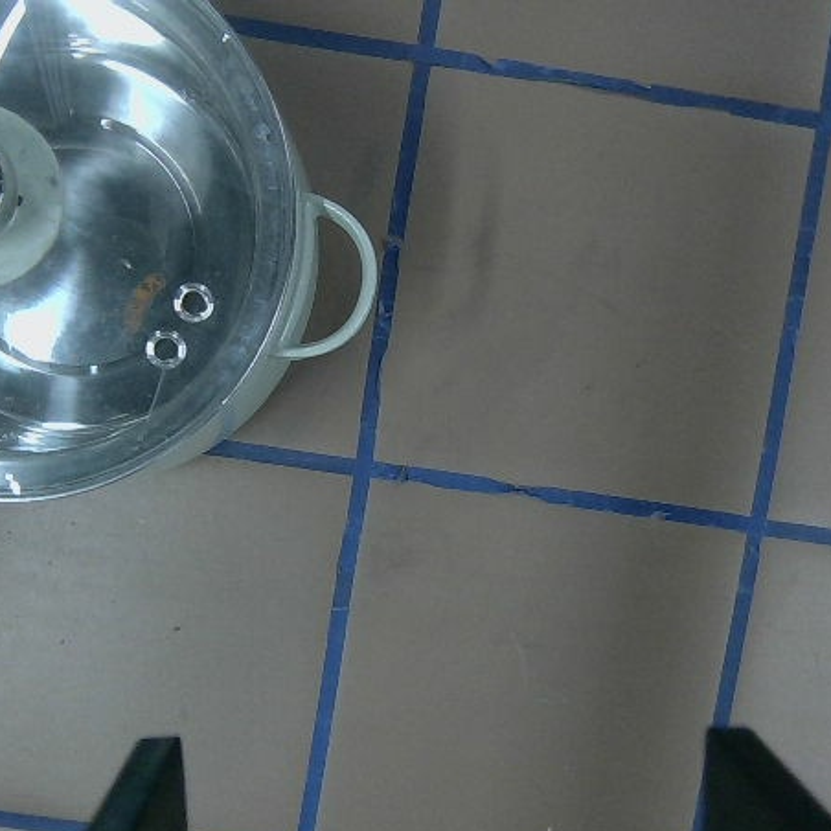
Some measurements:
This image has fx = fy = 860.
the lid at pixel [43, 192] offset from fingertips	13.3 centimeters left; 13.1 centimeters up; 16.4 centimeters forward
